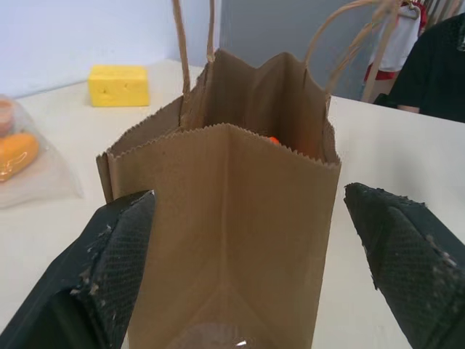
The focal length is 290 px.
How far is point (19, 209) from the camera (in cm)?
26.6
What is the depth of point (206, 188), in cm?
13.5
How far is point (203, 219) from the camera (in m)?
0.14
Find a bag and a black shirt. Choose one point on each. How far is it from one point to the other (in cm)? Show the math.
Bag: pixel (233, 276), depth ≈ 16.7 cm
Black shirt: pixel (430, 83), depth ≈ 86.4 cm
Gap in the image plane ≈ 69.3 cm
Depth gap = 86.4 - 16.7 = 69.7 cm
Straight-line distance = √(gap in the image plane² + depth gap²) = √(69.3² + 69.7²) = 98.3 cm
